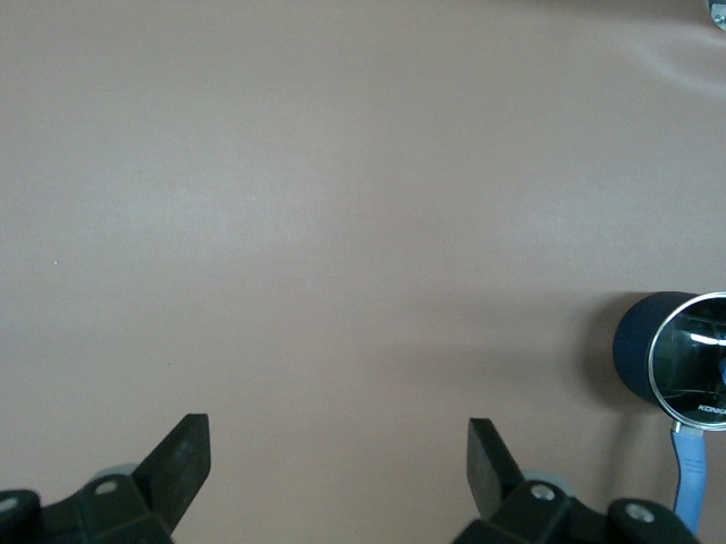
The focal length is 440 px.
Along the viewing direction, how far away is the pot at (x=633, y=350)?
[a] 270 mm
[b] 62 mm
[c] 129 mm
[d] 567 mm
[d]

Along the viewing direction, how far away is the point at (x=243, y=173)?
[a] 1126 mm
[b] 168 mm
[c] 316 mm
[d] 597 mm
[d]

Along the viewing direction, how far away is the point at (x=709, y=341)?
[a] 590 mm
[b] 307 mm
[a]

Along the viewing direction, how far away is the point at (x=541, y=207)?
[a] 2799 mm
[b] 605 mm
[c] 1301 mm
[b]

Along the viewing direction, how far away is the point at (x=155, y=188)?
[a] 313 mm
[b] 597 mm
[b]

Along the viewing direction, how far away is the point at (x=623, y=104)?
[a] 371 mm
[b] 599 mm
[b]

